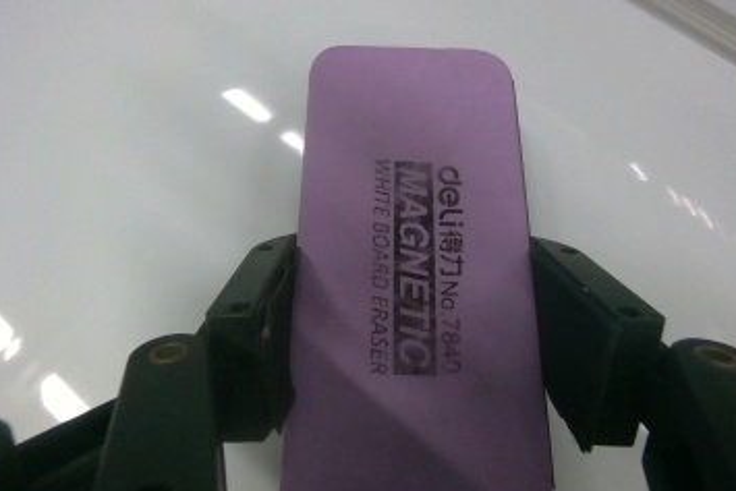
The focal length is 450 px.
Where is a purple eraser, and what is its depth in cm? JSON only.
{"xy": [417, 419], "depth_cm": 7.7}
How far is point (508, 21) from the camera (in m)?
0.153
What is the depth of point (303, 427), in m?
0.077
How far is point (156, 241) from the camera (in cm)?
12.1
